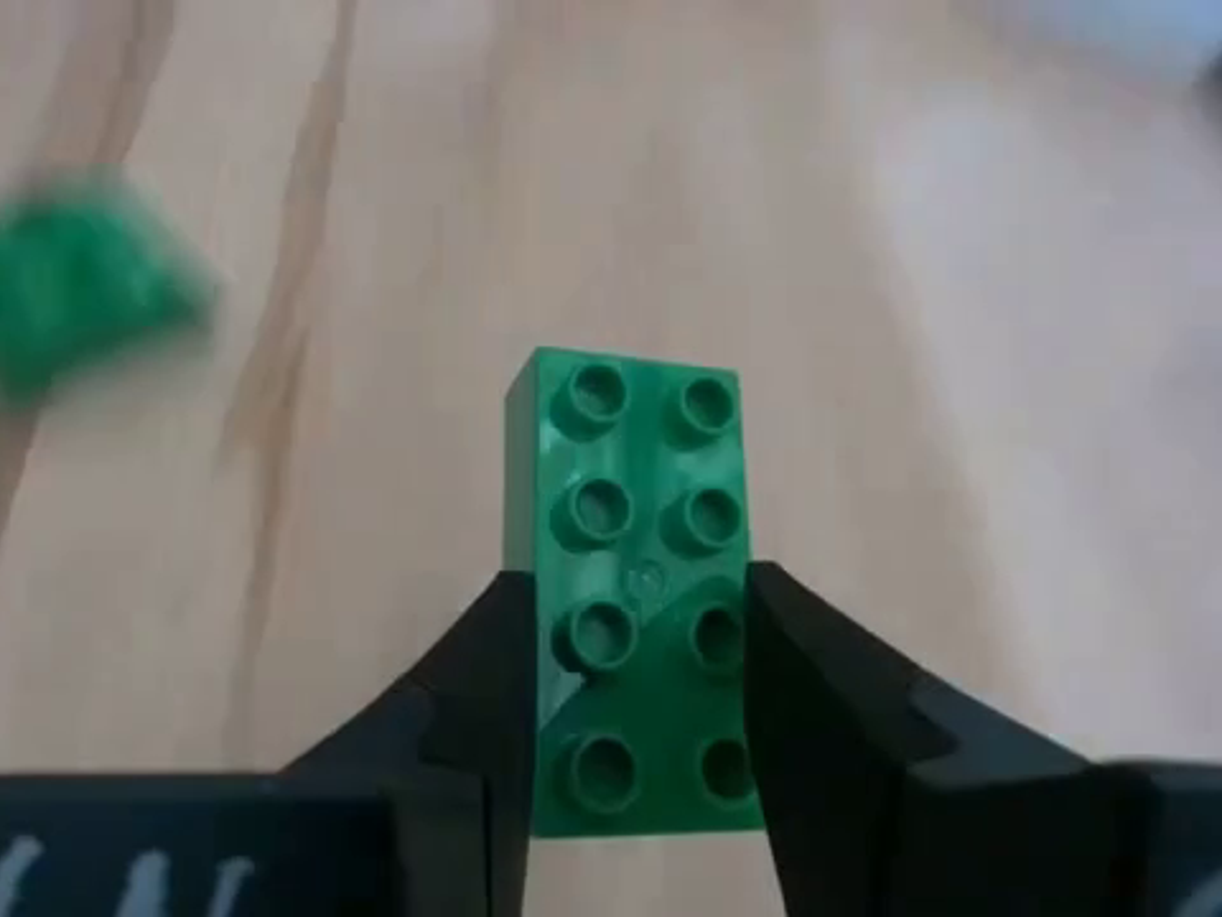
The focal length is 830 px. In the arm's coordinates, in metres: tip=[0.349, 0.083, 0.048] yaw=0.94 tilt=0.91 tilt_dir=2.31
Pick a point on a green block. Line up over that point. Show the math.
Green block: at (642, 584)
Going straight down, the gripper lands at: (624, 605)
Offset right in the picture ≈ -0.002 m
Offset up in the picture ≈ -0.001 m
Picture right, in the arm's axes = (cos(yaw), sin(yaw)) = (cos(0.94), sin(0.94)) = (0.590, 0.808)
Picture up, in the arm's axes = (-sin(yaw), cos(yaw)) = (-0.808, 0.590)
Move = offset right · picture right + offset up · picture up = -0.002 · (0.590, 0.808) + (-0.001) · (-0.808, 0.590) = (0.000, -0.002) m
New position = tip + move = (0.349, 0.083) + (0.000, -0.002) = (0.349, 0.081) m
Distance to move = √(0.000² + (-0.002)²) = 0.002 m
Already lined up (within 0.02 m)? 0.002 < 0.02, so yes
